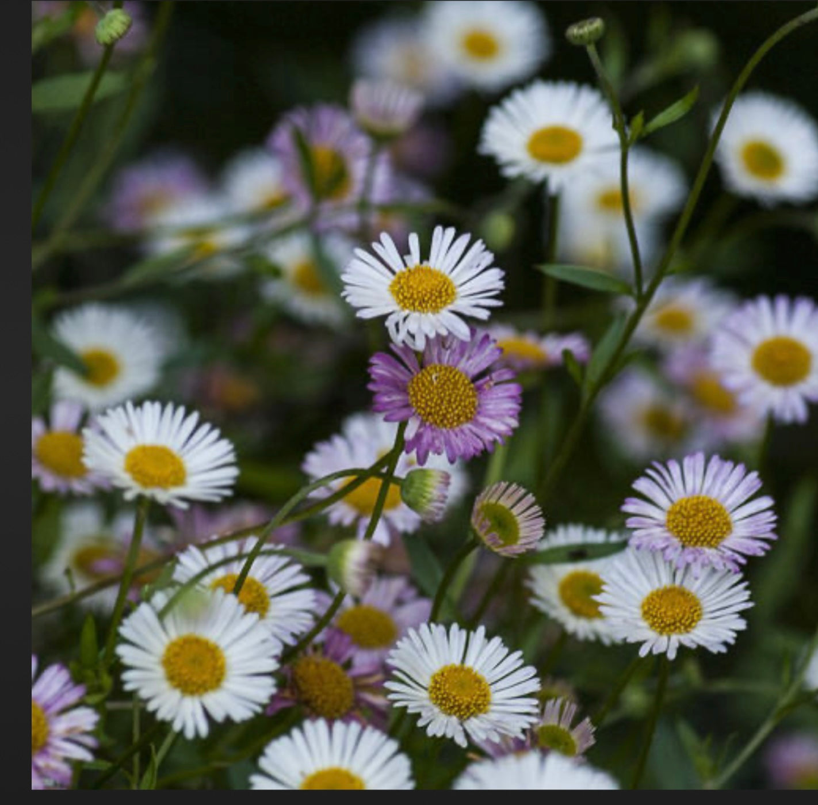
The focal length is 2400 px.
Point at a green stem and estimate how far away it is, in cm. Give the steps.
Location: (127, 578)
Edge pixels: (104, 668), (145, 498)
Span in the image = √((145 - 104)² + (668 - 498)²) = 175 px
Physical span ≈ 2.3 cm
Depth = focal length × physical span / span in the image = 2400 × 2.3 / 175 = 31.5 cm
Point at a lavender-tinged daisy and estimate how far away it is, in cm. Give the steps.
Location: (424, 285)
Edge pixels: (341, 294), (503, 282)
Span in the image = √((503 - 341)² + (294 - 282)²) = 162 px
Physical span ≈ 2.1 cm
Depth = focal length × physical span / span in the image = 2400 × 2.1 / 162 = 31.1 cm
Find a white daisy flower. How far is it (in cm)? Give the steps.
Location: (333, 759)
Edge pixels: (259, 760), (407, 759)
Span in the image = √((407 - 259)² + (760 - 759)²) = 148 px
Physical span ≈ 1.9 cm
Depth = focal length × physical span / span in the image = 2400 × 1.9 / 148 = 30.8 cm
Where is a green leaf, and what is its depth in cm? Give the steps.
Location: (575, 553)
Edge pixels: (523, 560), (626, 544)
Span in the image = √((626 - 523)² + (560 - 544)²) = 104 px
Physical span ≈ 1.5 cm
Depth = focal length × physical span / span in the image = 2400 × 1.5 / 104 = 34.6 cm
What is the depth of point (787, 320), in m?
0.414
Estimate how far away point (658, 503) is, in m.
0.323
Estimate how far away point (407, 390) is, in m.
0.317
